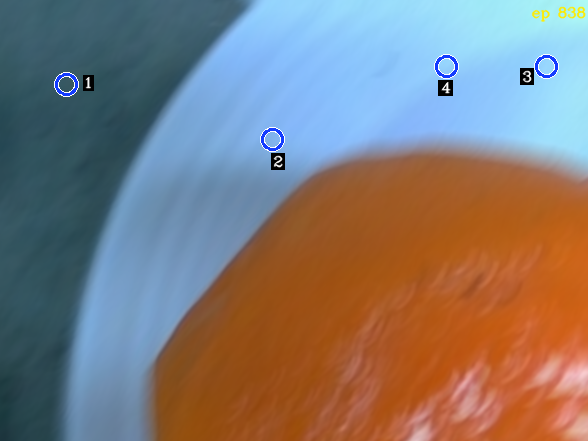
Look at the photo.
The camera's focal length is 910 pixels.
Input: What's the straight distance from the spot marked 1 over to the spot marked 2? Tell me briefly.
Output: About 5.8 cm, straight-line.
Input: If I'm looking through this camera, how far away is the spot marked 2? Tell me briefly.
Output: Looks like 16.3 cm.
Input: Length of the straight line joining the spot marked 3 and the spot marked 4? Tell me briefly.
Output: The distance is about 2.1 cm.
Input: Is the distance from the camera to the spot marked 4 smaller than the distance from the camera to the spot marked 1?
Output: Yes
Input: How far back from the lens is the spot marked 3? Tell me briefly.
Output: 17.7 cm.
